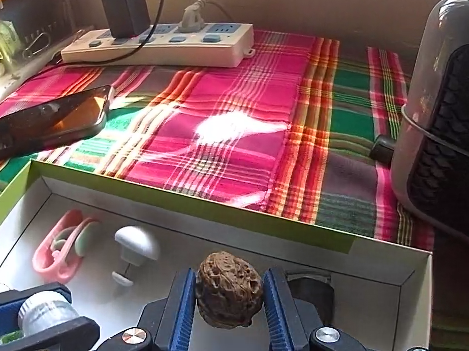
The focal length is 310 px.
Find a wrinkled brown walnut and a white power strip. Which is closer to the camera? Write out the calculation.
Wrinkled brown walnut: pixel (227, 284), depth: about 11.0 cm
White power strip: pixel (221, 43), depth: about 29.0 cm
Comparison: 11.0 < 29.0
Closer to the camera: wrinkled brown walnut
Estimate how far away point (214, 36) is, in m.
0.296
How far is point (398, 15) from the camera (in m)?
0.306
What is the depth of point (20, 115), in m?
0.279
